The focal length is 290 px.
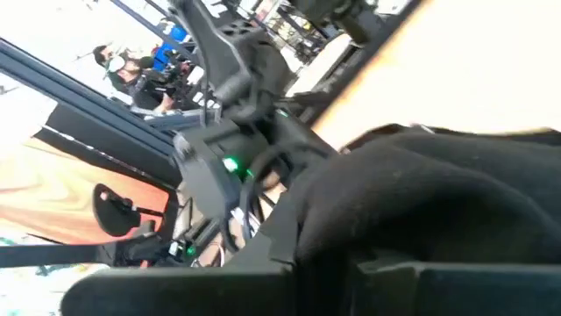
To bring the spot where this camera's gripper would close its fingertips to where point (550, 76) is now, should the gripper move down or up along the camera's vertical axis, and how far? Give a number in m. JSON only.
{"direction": "up", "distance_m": 0.088}

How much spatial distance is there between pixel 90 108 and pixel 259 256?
47.1cm

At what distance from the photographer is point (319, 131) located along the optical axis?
0.478 metres

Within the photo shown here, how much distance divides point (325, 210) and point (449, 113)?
28.0cm

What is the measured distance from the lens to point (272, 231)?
0.071 metres

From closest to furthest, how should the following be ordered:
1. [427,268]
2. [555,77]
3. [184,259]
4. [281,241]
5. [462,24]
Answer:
[427,268], [281,241], [555,77], [462,24], [184,259]

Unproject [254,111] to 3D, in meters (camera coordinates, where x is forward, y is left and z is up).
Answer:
(0.247, 0.021, 0.041)

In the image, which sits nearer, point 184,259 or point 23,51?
point 23,51

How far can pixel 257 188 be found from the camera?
0.224m

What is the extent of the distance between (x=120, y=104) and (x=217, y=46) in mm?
270

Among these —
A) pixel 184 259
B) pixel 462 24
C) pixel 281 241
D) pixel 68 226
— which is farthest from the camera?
pixel 68 226

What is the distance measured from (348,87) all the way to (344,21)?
0.104 m

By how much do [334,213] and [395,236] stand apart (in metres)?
0.017

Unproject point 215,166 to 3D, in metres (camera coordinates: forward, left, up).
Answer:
(0.216, 0.048, -0.006)

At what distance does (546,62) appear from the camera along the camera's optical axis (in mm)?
248

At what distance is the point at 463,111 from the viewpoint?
287mm

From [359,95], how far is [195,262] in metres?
0.456

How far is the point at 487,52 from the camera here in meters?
0.299

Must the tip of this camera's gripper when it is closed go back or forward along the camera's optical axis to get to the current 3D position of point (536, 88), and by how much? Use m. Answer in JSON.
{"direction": "forward", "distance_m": 0.135}

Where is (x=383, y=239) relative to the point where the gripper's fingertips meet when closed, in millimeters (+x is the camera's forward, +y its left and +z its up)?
(-42, -14, 0)

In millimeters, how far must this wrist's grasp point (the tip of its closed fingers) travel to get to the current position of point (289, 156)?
133

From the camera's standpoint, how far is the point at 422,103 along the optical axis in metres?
0.334

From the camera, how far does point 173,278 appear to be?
1.36 inches

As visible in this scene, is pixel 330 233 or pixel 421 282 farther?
pixel 330 233

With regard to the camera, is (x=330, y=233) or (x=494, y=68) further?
(x=494, y=68)

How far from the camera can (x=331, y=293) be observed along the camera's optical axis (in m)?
0.073

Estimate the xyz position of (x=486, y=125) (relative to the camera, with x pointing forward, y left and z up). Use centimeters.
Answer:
(26.1, -19.2, 3.0)
